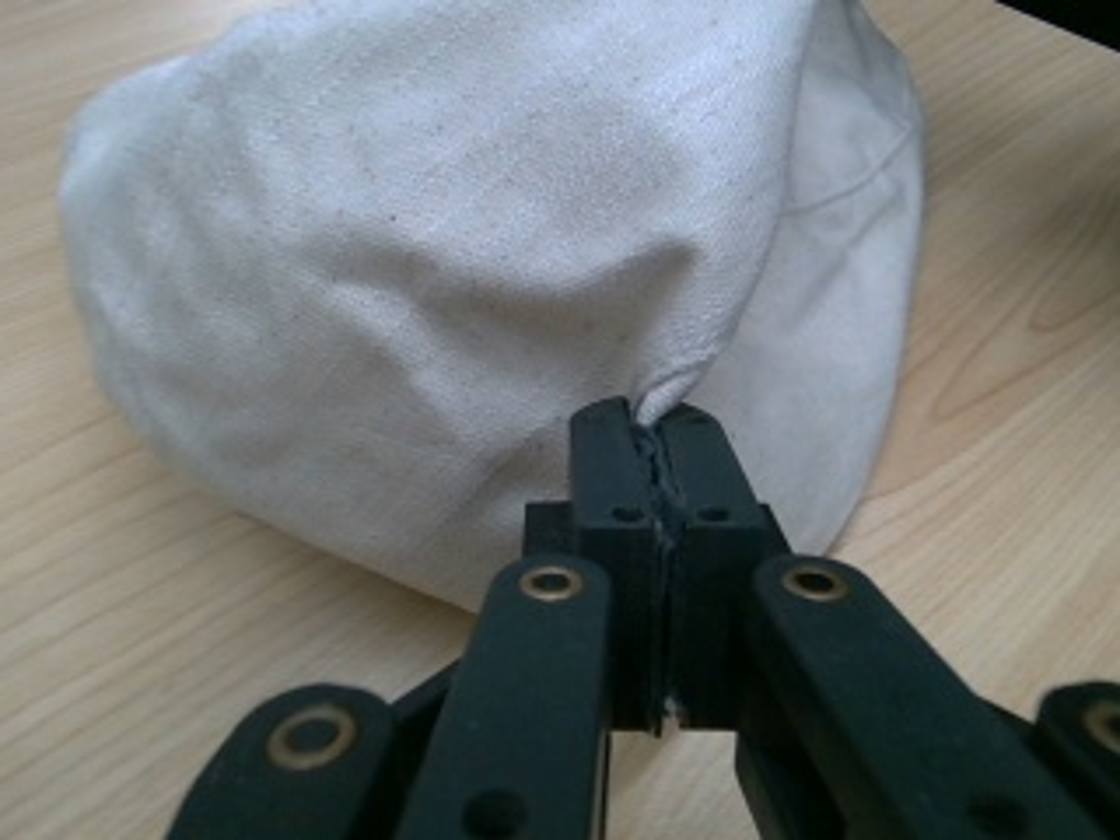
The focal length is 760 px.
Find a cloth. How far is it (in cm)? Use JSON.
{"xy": [442, 218], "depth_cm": 10.8}
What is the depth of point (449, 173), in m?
0.101
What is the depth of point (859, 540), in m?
0.169
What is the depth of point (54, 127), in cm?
25.9
